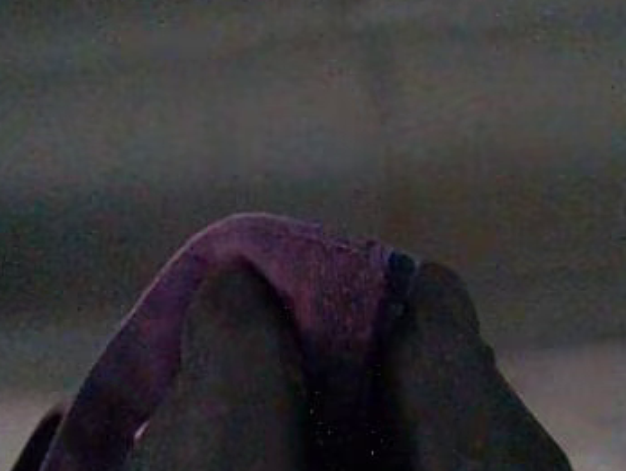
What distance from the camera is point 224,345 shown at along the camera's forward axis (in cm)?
7.1

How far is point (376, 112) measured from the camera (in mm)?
588

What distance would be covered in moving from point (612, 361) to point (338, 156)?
0.490m

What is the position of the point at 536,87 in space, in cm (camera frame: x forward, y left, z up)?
(60.7, -18.0, 12.0)

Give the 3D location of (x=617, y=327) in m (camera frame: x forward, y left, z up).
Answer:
(0.847, -0.346, -0.106)

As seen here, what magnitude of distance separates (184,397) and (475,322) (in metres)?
0.032

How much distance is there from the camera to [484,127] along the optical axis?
23.36 inches

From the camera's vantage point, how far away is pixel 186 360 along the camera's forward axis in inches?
2.89

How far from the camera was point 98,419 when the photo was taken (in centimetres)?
10.2

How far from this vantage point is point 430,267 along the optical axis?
8.4 centimetres

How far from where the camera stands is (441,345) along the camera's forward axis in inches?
2.83

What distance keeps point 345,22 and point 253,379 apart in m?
0.650

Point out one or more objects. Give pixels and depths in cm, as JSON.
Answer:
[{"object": "dark purple garment", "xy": [285, 262], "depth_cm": 8.1}]

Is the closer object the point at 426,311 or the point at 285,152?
the point at 426,311

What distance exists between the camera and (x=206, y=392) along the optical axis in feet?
0.216

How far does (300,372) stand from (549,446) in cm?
2.4

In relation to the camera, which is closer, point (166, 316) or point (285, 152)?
point (166, 316)
